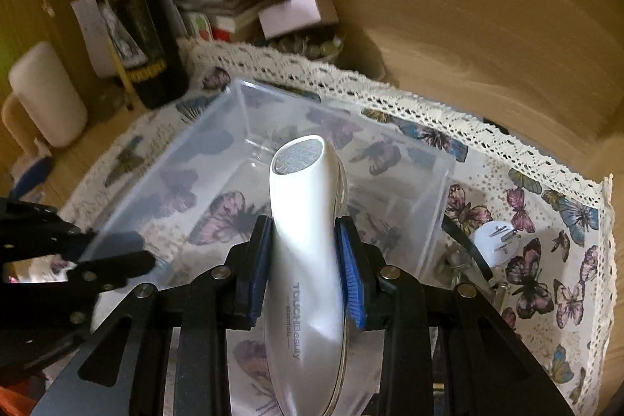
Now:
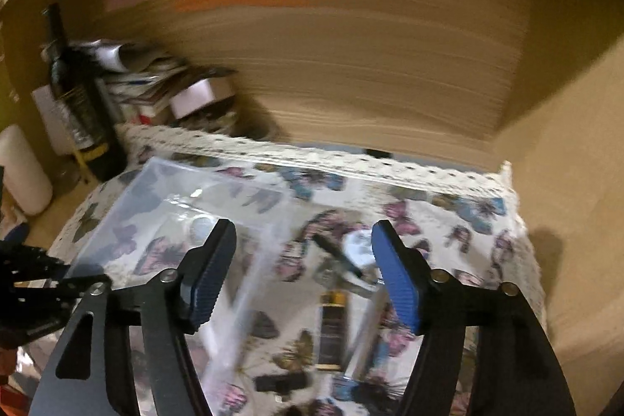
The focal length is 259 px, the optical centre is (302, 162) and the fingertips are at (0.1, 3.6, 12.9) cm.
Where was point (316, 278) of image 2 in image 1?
[435, 272]
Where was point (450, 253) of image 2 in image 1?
[555, 259]
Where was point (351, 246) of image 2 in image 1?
[482, 237]
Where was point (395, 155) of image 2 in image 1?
[511, 133]
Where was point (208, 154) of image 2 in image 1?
[304, 87]
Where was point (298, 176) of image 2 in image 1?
[419, 134]
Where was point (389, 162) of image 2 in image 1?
[512, 140]
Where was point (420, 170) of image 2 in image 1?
[538, 158]
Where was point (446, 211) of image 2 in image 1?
[554, 211]
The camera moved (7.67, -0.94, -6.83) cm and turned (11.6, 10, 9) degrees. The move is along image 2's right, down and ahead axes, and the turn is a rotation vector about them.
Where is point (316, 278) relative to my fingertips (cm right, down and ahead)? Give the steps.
Match in image 1: (435, 272)
Lens distortion: too large to triangulate
Depth by eye ≈ 23.2 cm
Right of the camera ≈ 1.3 cm
Down from the camera ≈ 11.2 cm
From the fingertips = (right, down, depth) - fingertips = (1.3, 11.2, 23.2) - (0.1, 3.6, 12.9) = (1.2, 7.6, 10.3) cm
Would closing now pinch that exact spot? no
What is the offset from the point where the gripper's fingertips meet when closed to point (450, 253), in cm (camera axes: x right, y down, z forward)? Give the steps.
Match in image 1: (555, 259)
Lens distortion: too large to triangulate
Depth by eye ≈ 24.2 cm
Right of the camera ≈ 16.6 cm
Down from the camera ≈ 10.2 cm
From the fingertips = (right, down, depth) - fingertips = (16.6, 10.2, 24.2) - (0.1, 3.6, 12.9) = (16.5, 6.6, 11.3) cm
Would closing now pinch that exact spot? no
